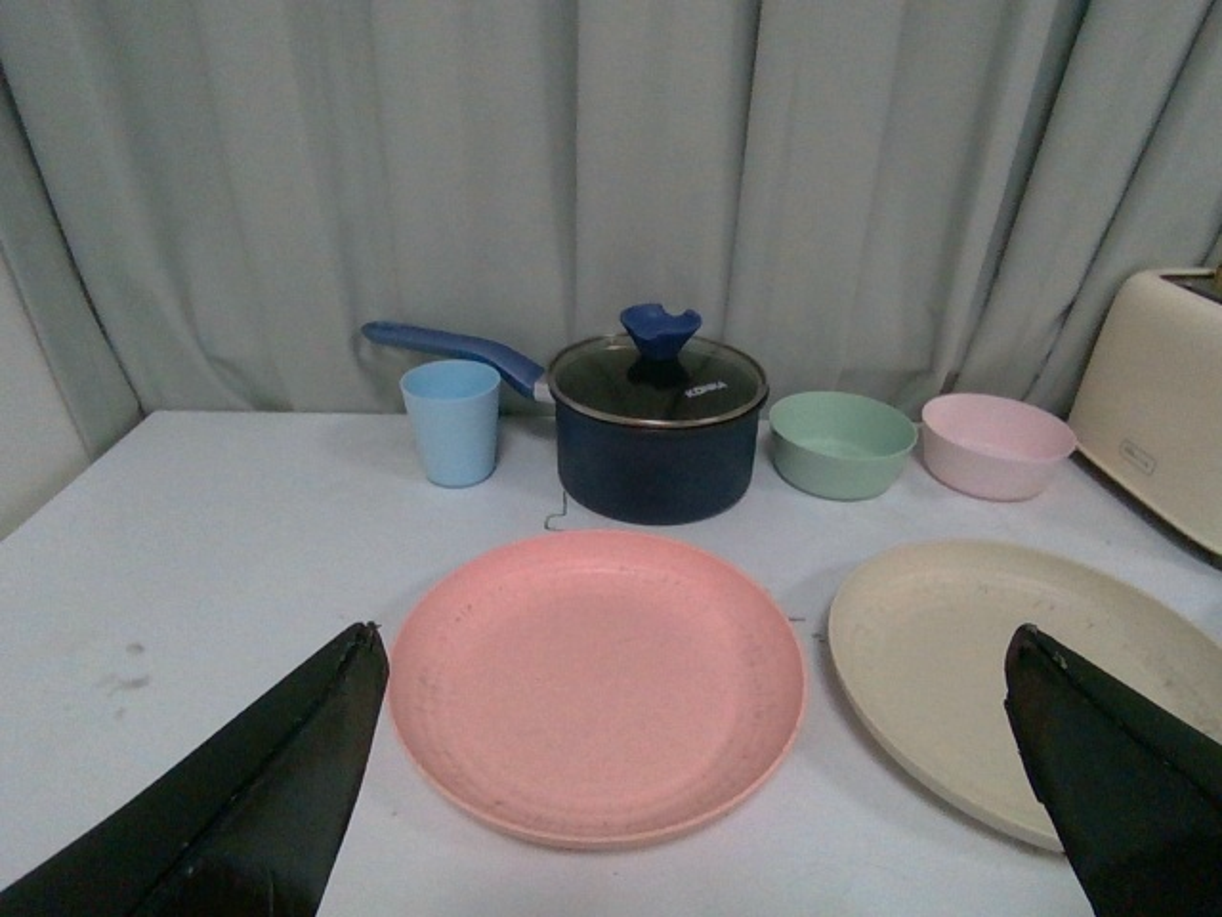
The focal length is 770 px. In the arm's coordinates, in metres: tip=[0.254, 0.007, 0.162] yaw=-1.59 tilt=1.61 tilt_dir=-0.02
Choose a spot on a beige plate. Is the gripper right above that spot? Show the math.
Beige plate: at (955, 669)
Going straight down, the gripper lands: below the image
Offset right in the image ≈ 0.200 m
Offset up in the image ≈ 0.256 m
Image right, in the arm's axes = (cos(yaw), sin(yaw)) = (cos(-1.59), sin(-1.59)) = (-0.019, -1.000)
Image up, in the arm's axes = (-sin(yaw), cos(yaw)) = (1.000, -0.019)
Move = offset right × image right + offset up × image up = 0.200 × (-0.019, -1.000) + 0.256 × (1.000, -0.019) = (0.252, -0.205) m
Target = tip + move = (0.254, 0.007) + (0.252, -0.205) = (0.506, -0.198) m
Distance to move = √(0.252² + (-0.205)²) = 0.325 m
Lined up (within 0.02 m)? 0.325 ≥ 0.02, so no
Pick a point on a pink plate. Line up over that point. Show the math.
Pink plate: at (596, 690)
Going straight down, the gripper lands: below the image
Offset right in the image ≈ -0.008 m
Offset up in the image ≈ 0.244 m
Image right, in the arm's axes = (cos(yaw), sin(yaw)) = (cos(-1.59), sin(-1.59)) = (-0.019, -1.000)
Image up, in the arm's axes = (-sin(yaw), cos(yaw)) = (1.000, -0.019)
Move = offset right × image right + offset up × image up = -0.008 × (-0.019, -1.000) + 0.244 × (1.000, -0.019) = (0.244, 0.003) m
Target = tip + move = (0.254, 0.007) + (0.244, 0.003) = (0.498, 0.010) m
Distance to move = √(0.244² + 0.003²) = 0.244 m
Lined up to begin with (within 0.02 m)? 0.244 ≥ 0.02, so no
